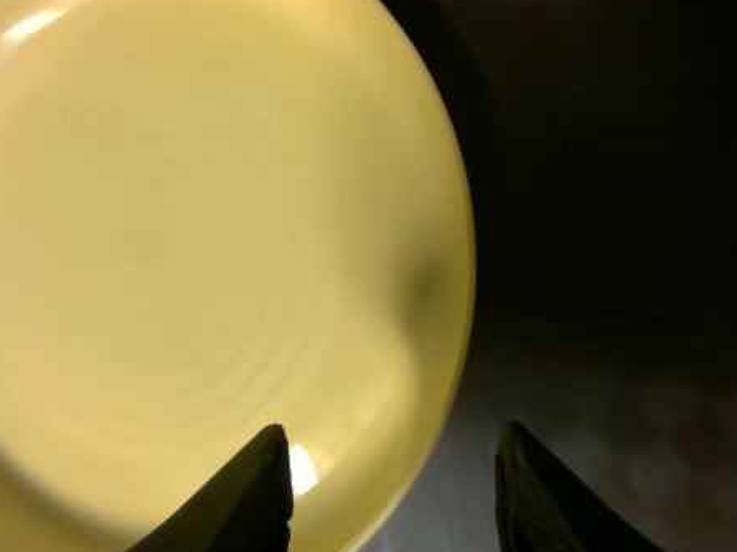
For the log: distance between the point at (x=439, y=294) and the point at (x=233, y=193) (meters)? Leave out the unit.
0.062

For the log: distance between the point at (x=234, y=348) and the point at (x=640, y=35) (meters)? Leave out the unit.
0.129

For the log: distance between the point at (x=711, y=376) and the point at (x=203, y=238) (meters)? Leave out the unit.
0.133

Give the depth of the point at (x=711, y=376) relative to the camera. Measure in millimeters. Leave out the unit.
123

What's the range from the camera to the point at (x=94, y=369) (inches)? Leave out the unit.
6.2

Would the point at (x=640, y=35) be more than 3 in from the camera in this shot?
yes

